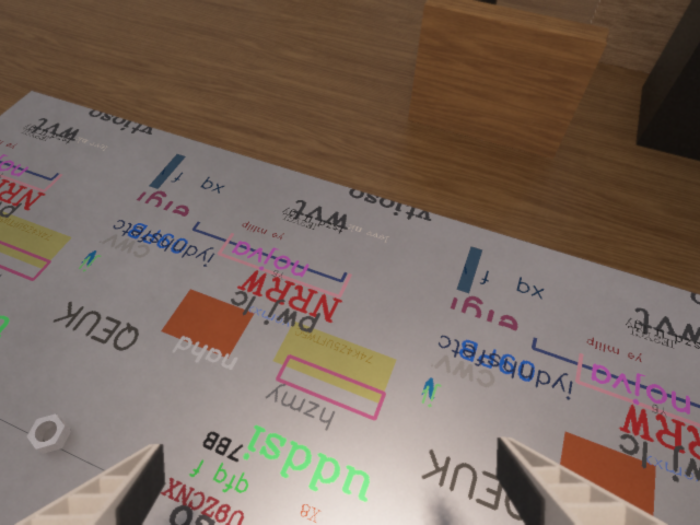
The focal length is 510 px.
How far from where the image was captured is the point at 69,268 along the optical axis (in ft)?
1.07

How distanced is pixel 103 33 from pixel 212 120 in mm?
692

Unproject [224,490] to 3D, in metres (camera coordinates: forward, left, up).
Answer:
(0.251, 0.063, -0.113)

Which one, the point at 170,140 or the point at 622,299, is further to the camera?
the point at 170,140

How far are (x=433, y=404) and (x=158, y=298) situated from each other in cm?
17.8

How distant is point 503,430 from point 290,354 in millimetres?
124

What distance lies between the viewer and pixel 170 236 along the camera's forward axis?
0.34m

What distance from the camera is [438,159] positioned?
1.52 meters

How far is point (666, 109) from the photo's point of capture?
1459 mm

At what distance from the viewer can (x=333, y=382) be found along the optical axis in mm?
286

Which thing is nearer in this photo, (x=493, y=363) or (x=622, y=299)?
(x=493, y=363)

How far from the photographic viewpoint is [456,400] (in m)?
0.28

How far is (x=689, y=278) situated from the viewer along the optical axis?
1291 mm

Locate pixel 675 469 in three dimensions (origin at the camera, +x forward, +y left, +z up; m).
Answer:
(0.264, -0.166, -0.106)

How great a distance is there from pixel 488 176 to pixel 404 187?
25.2 centimetres

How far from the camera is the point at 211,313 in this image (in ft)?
1.02

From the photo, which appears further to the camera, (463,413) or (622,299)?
(622,299)

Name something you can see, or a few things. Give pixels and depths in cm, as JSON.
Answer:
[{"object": "nut", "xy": [43, 427], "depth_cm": 26.2}]
